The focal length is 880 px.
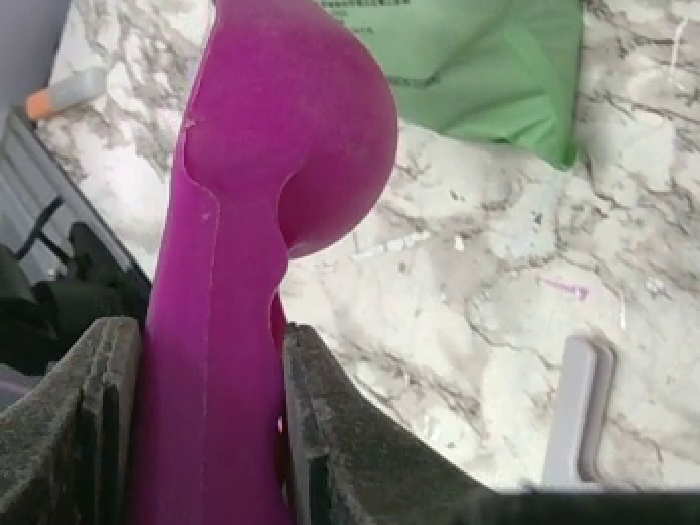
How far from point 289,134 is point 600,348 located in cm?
25.7

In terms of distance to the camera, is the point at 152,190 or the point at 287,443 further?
the point at 152,190

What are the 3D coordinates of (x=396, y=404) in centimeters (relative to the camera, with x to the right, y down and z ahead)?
(2.3, 7.5, 47.5)

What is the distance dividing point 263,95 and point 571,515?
0.458ft

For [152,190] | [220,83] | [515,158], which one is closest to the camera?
[220,83]

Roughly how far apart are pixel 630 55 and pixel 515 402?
0.16m

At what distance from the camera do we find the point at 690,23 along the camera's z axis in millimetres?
361

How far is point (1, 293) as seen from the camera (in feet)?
1.88

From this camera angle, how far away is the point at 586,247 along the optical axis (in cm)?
39.6

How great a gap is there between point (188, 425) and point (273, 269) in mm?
35

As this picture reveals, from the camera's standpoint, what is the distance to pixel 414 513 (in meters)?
0.07

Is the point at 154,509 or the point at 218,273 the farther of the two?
the point at 218,273

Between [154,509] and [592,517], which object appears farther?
[154,509]

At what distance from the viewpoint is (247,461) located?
11.5 cm

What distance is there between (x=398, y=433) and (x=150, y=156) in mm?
587

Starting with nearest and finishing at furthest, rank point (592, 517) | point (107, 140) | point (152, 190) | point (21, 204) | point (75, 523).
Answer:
1. point (592, 517)
2. point (75, 523)
3. point (152, 190)
4. point (107, 140)
5. point (21, 204)

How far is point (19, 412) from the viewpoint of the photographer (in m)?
0.10

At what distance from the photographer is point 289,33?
0.580 feet

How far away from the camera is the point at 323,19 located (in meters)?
0.18

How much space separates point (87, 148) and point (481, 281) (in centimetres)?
42.2

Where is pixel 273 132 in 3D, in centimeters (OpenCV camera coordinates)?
(-1.5, -2.4, 16.3)

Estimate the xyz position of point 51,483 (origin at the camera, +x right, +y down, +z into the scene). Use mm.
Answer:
(-28, 21, 79)

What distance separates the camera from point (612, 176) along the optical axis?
0.39 meters
